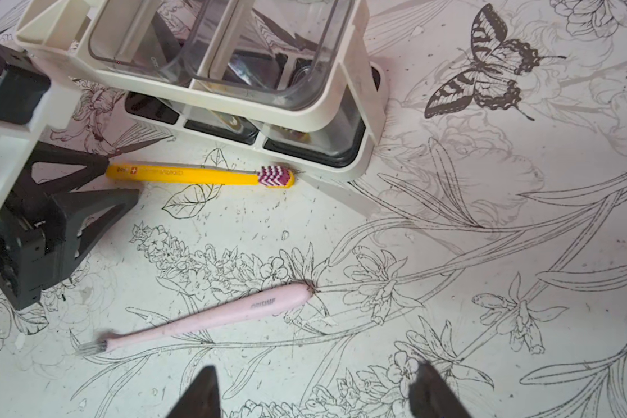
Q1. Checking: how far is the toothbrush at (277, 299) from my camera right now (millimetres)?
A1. 250 mm

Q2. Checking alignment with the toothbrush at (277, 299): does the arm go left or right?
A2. Left

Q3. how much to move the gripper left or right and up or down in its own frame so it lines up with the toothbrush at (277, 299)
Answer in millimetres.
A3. Left by 26 mm and down by 94 mm

